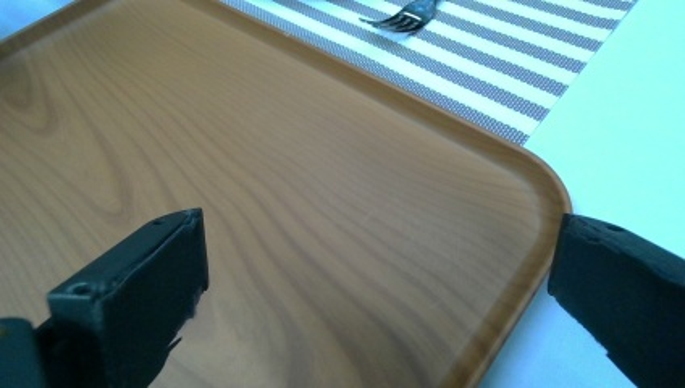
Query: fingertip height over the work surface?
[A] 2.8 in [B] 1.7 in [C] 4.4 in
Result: B
